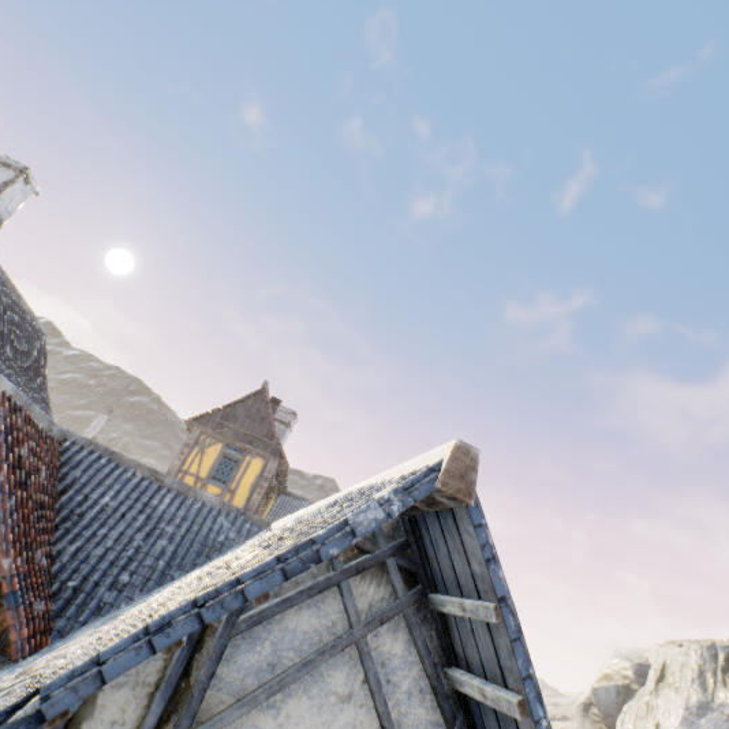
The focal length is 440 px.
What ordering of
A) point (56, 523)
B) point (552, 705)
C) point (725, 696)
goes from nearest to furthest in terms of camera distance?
point (56, 523), point (725, 696), point (552, 705)

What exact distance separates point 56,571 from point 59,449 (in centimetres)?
253

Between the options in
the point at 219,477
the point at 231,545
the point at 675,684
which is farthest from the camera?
the point at 675,684

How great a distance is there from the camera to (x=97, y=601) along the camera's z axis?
20.8 ft

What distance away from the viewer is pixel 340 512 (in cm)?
258

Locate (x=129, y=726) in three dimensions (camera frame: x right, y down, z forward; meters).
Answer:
(-1.25, 1.93, 2.21)

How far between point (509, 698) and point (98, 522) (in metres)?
7.55

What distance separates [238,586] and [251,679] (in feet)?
3.37

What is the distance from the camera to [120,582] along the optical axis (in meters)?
6.76

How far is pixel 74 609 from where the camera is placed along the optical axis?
6.08m

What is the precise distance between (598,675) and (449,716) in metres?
49.0

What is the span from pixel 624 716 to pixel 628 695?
1.89 m

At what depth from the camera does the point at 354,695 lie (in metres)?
2.61

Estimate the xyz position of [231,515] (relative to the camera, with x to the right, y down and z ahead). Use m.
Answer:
(-2.79, 3.19, 8.95)

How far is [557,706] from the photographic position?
208 ft

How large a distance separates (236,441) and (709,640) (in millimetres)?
41500

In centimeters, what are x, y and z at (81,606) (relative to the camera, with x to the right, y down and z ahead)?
(-416, 359, 619)

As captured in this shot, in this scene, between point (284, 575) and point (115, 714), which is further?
point (115, 714)

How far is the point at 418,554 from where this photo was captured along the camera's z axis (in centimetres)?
303

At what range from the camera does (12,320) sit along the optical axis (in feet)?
42.2

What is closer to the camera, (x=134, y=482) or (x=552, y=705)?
(x=134, y=482)

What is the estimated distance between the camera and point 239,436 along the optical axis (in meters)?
19.5
